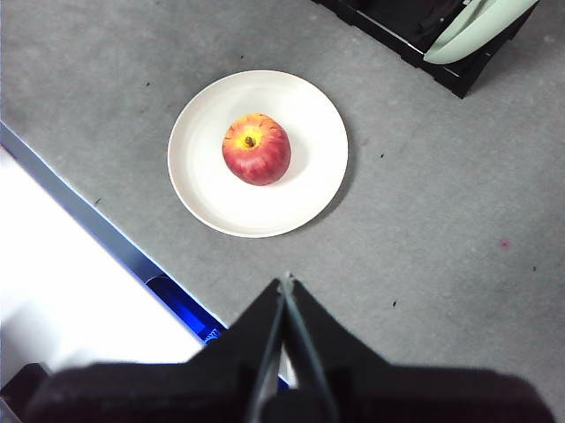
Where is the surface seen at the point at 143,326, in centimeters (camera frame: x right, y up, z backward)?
(-15.2, -12.1, -41.6)

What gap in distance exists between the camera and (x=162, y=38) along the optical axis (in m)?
0.517

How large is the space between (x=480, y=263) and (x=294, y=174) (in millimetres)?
220

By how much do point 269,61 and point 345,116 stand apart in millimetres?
122

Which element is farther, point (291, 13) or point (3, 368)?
point (291, 13)

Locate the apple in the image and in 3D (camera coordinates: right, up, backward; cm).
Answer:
(257,148), at (-3.2, 6.1, -39.5)

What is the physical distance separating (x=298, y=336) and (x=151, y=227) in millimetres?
382

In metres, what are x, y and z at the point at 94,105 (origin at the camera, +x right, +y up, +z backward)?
(-0.241, 0.130, -0.494)

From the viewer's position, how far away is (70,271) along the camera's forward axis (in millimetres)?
434

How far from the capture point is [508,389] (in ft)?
0.180

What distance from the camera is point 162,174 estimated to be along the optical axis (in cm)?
46.5

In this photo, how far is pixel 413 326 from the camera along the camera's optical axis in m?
0.404

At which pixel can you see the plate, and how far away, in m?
(309, 168), 0.451 m

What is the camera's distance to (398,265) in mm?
421

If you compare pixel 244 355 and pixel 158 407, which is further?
pixel 244 355

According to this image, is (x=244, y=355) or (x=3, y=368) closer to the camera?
(x=244, y=355)

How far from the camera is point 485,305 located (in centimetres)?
40.4

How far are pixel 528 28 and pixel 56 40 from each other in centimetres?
60.0

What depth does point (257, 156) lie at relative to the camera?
1.291ft
